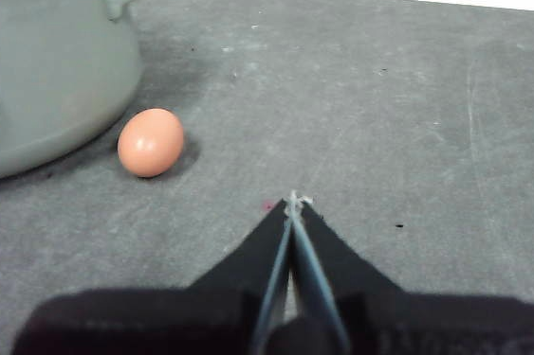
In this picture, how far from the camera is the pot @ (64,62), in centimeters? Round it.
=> Estimated at 27 cm.
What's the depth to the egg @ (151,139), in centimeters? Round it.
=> Around 29 cm.
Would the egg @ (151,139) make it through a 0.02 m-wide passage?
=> no
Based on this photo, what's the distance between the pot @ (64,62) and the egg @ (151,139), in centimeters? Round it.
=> It comes to 7 cm.
